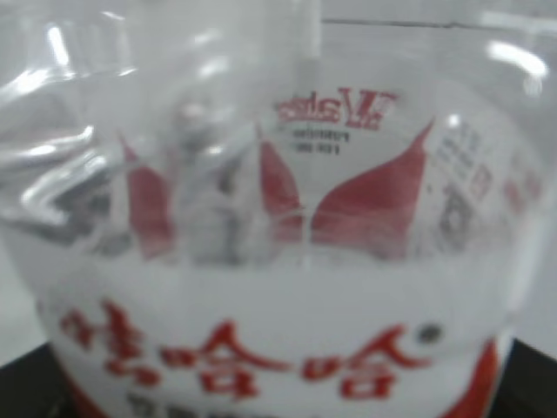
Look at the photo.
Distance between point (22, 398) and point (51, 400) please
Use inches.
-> 0.2 inches
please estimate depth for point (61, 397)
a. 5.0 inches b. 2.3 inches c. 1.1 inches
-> b
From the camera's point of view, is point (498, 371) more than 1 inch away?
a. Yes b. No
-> a
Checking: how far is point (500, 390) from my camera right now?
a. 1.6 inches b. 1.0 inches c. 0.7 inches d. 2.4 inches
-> d
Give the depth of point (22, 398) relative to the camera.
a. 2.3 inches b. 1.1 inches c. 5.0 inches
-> a
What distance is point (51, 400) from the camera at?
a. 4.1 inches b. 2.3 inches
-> b
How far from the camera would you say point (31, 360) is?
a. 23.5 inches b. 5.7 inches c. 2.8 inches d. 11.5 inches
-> c
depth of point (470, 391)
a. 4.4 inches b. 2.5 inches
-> b
